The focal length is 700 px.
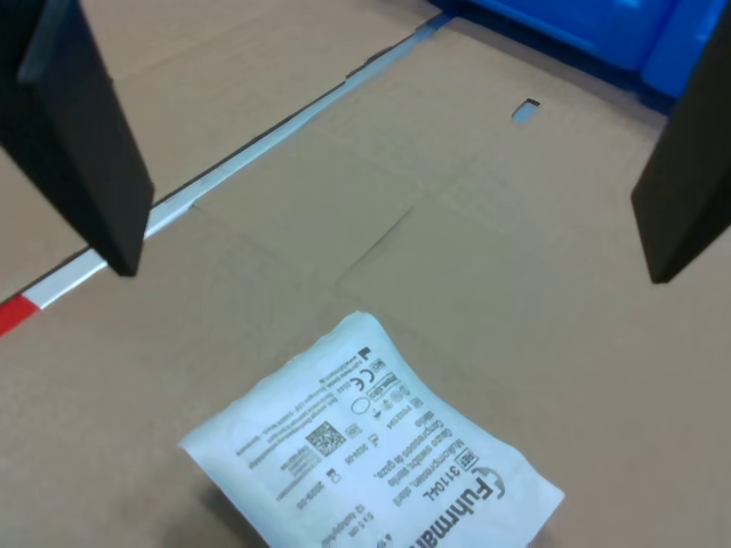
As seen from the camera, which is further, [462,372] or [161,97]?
[161,97]

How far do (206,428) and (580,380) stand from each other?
14.7cm

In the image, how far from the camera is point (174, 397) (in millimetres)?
235

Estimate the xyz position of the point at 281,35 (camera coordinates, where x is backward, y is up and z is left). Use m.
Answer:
(-0.409, 0.137, 0.050)

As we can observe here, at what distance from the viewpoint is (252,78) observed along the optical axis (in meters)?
0.375

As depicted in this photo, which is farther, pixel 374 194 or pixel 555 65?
pixel 555 65

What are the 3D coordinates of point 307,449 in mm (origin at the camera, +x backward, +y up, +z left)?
(-194, -49, 17)

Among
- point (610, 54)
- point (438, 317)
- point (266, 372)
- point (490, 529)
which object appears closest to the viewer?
point (490, 529)

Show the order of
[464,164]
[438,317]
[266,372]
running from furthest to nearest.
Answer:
1. [464,164]
2. [438,317]
3. [266,372]

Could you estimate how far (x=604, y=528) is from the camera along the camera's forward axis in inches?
9.07

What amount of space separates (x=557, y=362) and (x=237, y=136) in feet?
0.592

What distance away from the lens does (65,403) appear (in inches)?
8.94

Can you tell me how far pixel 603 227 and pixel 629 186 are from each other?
4.2cm

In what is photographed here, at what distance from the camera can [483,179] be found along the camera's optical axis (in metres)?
0.350

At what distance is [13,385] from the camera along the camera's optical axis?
228 mm

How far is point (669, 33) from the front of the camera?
38.8 centimetres

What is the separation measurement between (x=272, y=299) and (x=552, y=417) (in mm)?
113

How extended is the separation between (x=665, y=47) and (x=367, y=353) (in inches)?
11.18

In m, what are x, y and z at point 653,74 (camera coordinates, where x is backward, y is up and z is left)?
(-0.410, 0.114, -0.164)

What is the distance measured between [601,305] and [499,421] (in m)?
0.083

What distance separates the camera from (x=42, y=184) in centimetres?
9.2

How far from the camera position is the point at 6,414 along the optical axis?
0.221 meters

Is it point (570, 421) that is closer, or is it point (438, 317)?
point (570, 421)
